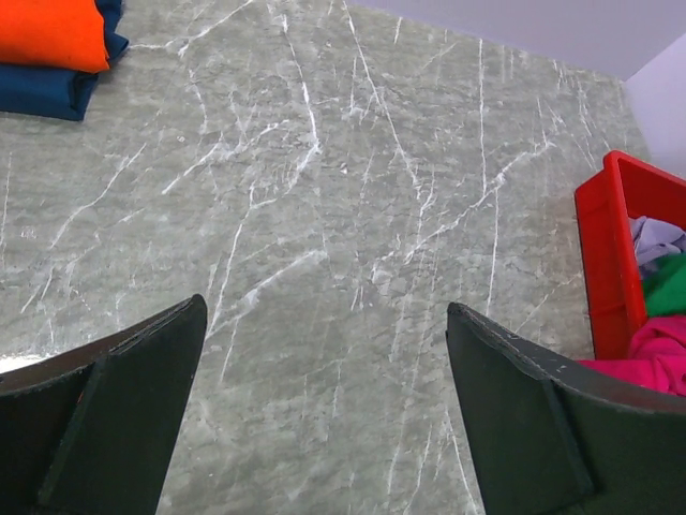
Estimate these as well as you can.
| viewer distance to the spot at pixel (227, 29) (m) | 0.50 |
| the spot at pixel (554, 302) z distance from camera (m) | 0.52 |
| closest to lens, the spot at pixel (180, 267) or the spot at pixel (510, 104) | spot at pixel (180, 267) |
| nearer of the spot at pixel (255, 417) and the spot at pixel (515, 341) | spot at pixel (515, 341) |
